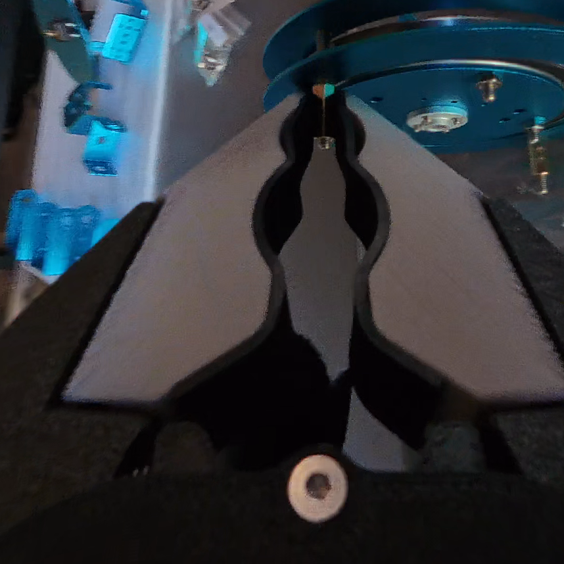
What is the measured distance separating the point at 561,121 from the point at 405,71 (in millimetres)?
71

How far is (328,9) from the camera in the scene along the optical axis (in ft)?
0.395

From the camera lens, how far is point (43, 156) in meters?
0.611

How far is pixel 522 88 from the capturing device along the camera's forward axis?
0.436 feet

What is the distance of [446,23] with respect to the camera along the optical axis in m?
0.108

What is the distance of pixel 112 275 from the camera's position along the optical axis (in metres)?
0.084

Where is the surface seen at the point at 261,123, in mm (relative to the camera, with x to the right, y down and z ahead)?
(-4, -36, 112)

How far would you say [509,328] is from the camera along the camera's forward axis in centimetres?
7.3

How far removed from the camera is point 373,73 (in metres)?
0.129

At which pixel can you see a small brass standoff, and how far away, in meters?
(321, 91), 0.128 meters

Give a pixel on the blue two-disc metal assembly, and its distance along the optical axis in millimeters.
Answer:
(461, 60), 120 millimeters

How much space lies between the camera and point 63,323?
3.11 inches

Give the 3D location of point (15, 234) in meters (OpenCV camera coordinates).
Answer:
(-0.292, -0.066, 0.624)
